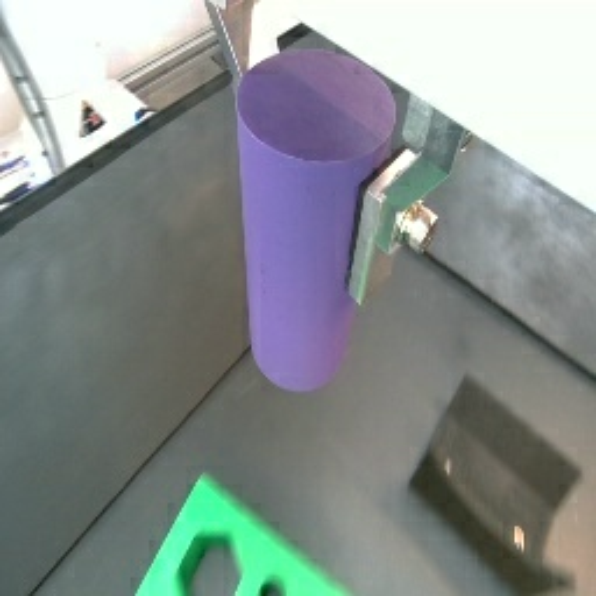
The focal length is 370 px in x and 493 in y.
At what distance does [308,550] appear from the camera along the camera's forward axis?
34.3cm

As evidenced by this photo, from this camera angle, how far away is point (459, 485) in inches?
14.13

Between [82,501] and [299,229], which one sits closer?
[299,229]

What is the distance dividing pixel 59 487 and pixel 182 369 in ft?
0.449

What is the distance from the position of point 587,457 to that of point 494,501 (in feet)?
0.394

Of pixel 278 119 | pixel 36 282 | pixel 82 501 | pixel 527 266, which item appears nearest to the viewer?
pixel 278 119

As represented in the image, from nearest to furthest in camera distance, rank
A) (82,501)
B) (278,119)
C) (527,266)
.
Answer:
(278,119) → (82,501) → (527,266)

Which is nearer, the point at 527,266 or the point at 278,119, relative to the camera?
the point at 278,119

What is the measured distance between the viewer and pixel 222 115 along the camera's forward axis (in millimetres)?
417

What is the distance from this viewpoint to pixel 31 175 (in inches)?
20.63

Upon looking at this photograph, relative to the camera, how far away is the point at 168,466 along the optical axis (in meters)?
0.380

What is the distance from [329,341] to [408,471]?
26.3 cm

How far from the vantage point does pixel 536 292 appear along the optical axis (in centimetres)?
44.6

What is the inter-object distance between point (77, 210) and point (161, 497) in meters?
0.225

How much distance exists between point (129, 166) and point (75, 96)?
0.160 m

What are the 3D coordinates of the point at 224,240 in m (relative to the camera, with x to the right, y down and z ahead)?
(-0.076, -0.052, 0.420)

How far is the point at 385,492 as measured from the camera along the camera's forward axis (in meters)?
0.368

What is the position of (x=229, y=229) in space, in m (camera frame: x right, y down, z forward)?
(-0.071, -0.062, 0.422)

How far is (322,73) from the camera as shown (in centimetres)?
13.7

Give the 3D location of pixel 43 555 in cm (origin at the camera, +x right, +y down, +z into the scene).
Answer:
(-22.5, 17.3, 32.8)

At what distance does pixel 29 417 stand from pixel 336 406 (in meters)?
0.299

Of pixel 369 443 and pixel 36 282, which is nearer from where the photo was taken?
pixel 36 282

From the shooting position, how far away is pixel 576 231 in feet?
1.408
